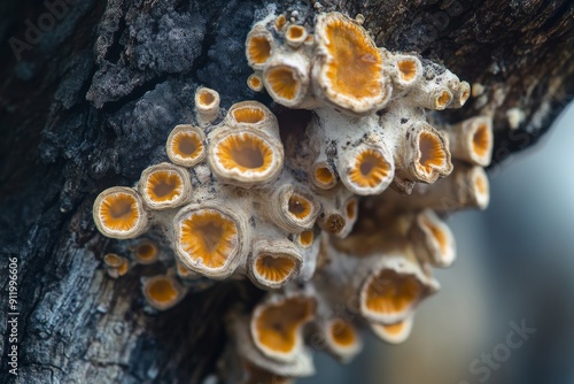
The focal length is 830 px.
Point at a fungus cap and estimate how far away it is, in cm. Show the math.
Position in the image: (348, 66)
Endpoints: (325, 14), (369, 113)
Span in the image = √((369 - 325)² + (113 - 14)²) = 108 px
Real span ≈ 1.7 cm
Distance from the camera = focal length × real span / span in the image = 830 × 1.7 / 108 = 13.1 cm
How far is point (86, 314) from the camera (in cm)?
15.0
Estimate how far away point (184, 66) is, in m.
0.139
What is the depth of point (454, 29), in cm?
14.6
